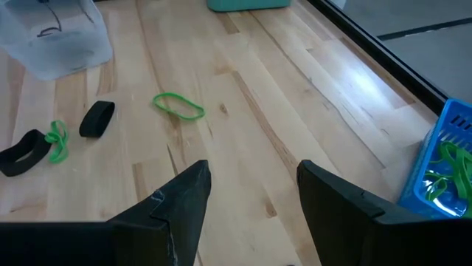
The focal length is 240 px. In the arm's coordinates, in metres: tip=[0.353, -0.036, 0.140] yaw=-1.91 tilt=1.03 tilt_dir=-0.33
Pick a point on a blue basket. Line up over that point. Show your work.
Blue basket: pixel (451, 129)
Going straight down, the gripper lands at: (246, 247)
Error right in the image: about 0.246 m
Error up in the image: about 0.125 m
Image right, in the arm's axes = (cos(yaw), sin(yaw)) = (cos(-1.91), sin(-1.91)) = (-0.333, -0.943)
Image up, in the arm's axes = (-sin(yaw), cos(yaw)) = (0.943, -0.333)
Move = error right * image right + error up * image up = 0.246 * (-0.333, -0.943) + 0.125 * (0.943, -0.333) = (0.036, -0.274) m
Goal = tip + move = (0.353, -0.036) + (0.036, -0.274) = (0.389, -0.310) m
Distance to move = sqrt(0.036^2 + (-0.274)^2) = 0.276 m
Lined up before the move (within 0.02 m)? 0.276 >= 0.02, so no
